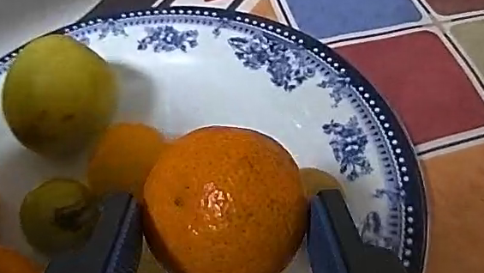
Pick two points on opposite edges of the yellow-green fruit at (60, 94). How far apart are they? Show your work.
Physical span ≈ 4.8 cm
Opposite edges: (22, 145), (93, 50)
Apparent span = sqrt((93 - 22)^2 + (145 - 50)^2) = 119 px
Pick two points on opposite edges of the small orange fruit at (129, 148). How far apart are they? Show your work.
Physical span ≈ 3.0 cm
Opposite edges: (105, 195), (143, 123)
Apparent span = sqrt((143 - 105)^2 + (195 - 123)^2) = 81 px
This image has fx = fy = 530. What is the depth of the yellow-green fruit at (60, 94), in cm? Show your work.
Distance = focal length * physical span / apparent span = 530 * 4.8 / 119 = 21.4 cm
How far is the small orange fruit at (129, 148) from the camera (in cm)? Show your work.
Distance = focal length * physical span / apparent span = 530 * 3.0 / 81 = 19.6 cm
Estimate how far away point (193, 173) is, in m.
0.113
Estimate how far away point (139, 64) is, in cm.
25.3
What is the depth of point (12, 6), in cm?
27.1
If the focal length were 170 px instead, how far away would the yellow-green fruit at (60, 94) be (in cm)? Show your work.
Distance = focal length * physical span / apparent span = 170 * 4.8 / 119 = 6.9 cm
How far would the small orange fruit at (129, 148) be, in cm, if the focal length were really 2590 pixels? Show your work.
Distance = focal length * physical span / apparent span = 2590 * 3.0 / 81 = 95.9 cm
